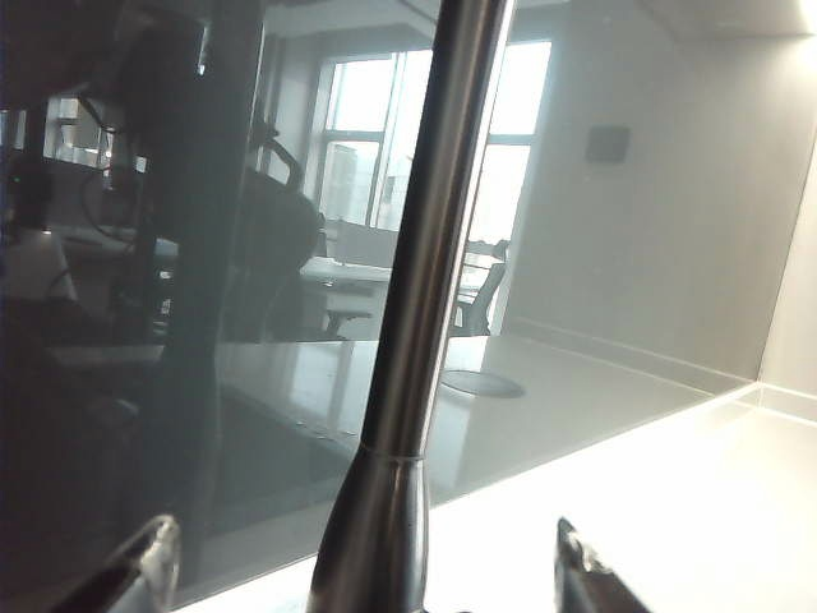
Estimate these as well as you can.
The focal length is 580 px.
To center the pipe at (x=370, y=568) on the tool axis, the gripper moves 0.7 centimeters left and 9.0 centimeters down.
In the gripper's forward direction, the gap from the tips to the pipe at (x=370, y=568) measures 6.2 centimeters.
